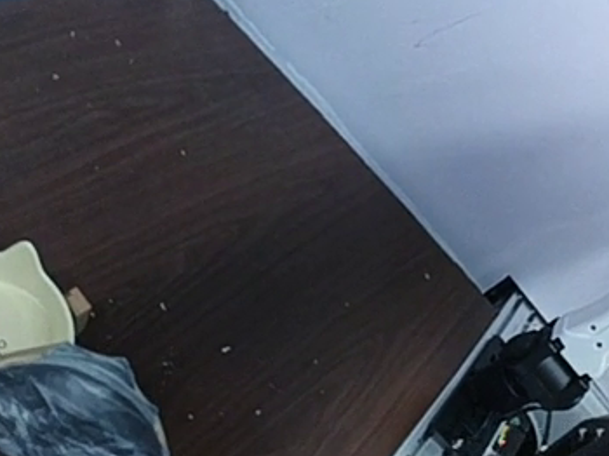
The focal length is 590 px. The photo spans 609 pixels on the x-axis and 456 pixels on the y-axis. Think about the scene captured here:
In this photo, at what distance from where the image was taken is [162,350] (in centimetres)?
48.6

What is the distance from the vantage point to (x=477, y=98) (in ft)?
2.420

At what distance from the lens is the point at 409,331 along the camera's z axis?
649 mm

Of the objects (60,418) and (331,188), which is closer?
(60,418)

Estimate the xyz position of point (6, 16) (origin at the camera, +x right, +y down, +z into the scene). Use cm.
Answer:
(-36.5, -25.8, 62.2)

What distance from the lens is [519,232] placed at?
0.768m

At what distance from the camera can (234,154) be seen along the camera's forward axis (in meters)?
0.678

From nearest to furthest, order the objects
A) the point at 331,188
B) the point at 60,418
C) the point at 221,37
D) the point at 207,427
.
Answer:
the point at 60,418 < the point at 207,427 < the point at 331,188 < the point at 221,37

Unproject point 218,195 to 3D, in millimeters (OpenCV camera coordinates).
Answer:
(-93, -35, 628)

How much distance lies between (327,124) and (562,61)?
0.330m

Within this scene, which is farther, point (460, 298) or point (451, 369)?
point (460, 298)

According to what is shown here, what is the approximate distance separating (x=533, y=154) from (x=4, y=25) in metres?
0.679

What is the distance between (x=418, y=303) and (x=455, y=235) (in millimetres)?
183

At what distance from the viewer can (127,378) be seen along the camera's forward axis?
5.99 inches

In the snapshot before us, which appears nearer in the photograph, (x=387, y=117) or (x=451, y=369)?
(x=451, y=369)

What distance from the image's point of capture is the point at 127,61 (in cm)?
68.2

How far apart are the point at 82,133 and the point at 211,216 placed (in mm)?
164

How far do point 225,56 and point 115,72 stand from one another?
0.179m

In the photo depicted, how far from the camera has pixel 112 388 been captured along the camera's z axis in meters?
0.156

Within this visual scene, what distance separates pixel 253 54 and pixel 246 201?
28.4 cm

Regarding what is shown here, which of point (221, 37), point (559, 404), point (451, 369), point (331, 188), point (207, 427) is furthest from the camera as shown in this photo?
point (221, 37)

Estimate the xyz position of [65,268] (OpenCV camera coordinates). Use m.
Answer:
(-0.210, 0.034, 0.484)

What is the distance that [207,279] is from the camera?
55.6cm
